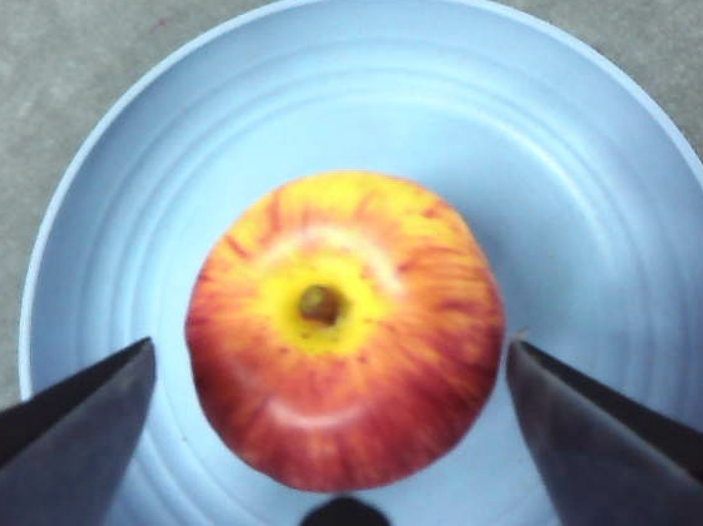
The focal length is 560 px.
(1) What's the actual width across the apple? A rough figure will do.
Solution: Approximately 6 centimetres.
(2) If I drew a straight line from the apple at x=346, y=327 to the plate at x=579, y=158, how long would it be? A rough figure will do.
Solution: Approximately 11 centimetres.
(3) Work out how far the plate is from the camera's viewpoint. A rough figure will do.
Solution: Approximately 18 centimetres.
